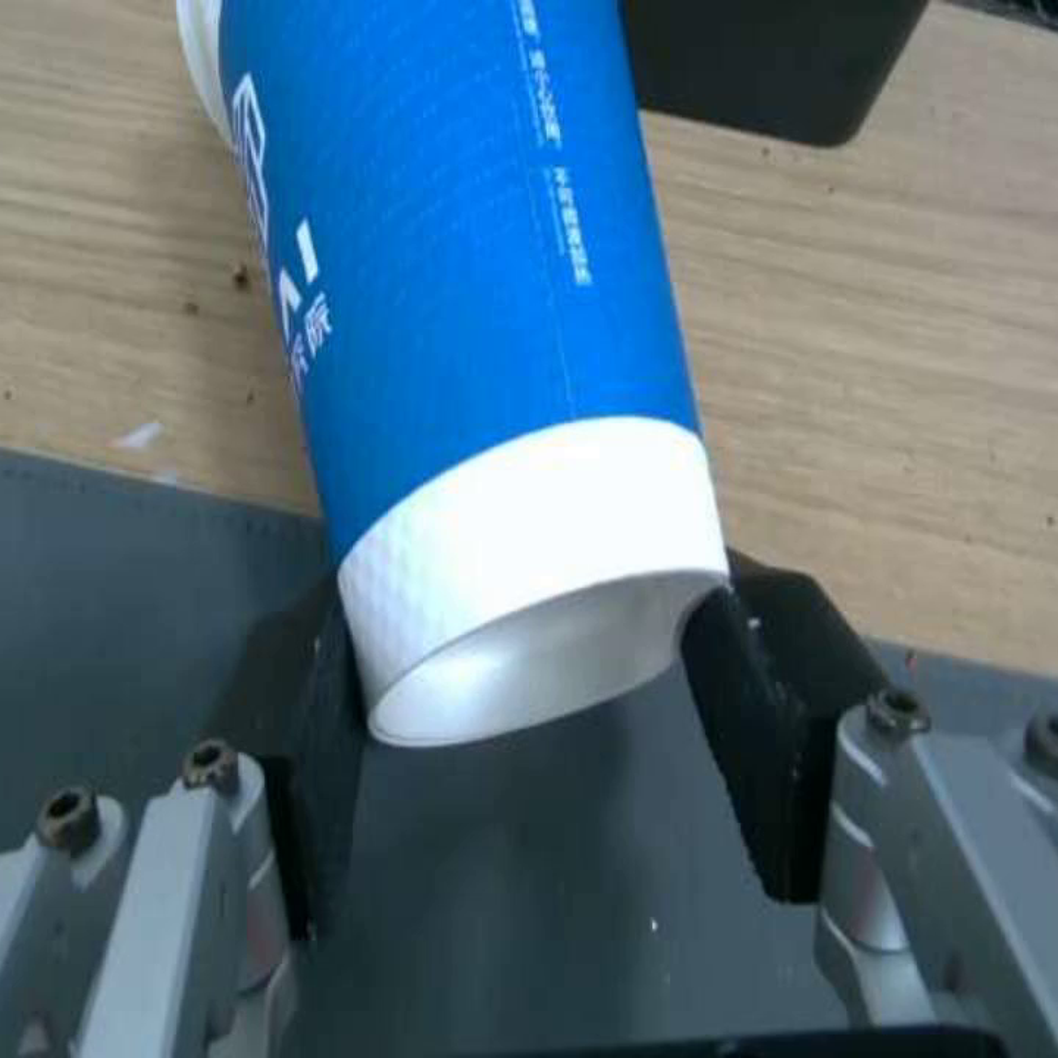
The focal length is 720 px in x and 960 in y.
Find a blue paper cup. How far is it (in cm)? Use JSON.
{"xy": [441, 152], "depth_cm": 9.5}
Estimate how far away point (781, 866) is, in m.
0.09
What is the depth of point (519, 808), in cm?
13.5
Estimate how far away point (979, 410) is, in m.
0.20
